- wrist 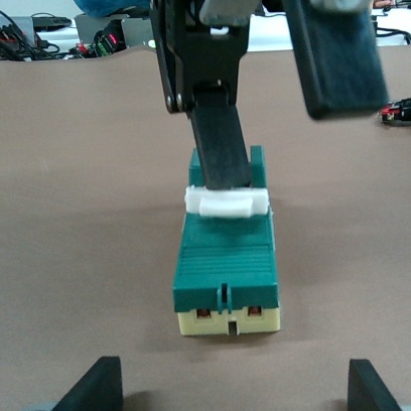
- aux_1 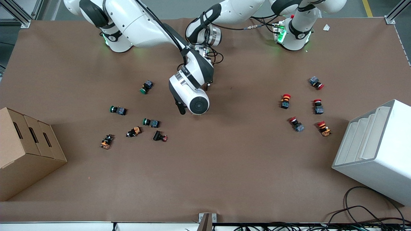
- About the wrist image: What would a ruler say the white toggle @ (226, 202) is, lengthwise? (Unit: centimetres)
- about 4.0 centimetres
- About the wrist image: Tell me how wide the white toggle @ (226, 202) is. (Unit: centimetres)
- about 1.3 centimetres
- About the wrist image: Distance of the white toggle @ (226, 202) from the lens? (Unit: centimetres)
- about 18.0 centimetres
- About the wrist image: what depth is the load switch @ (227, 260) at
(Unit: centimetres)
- about 17.0 centimetres
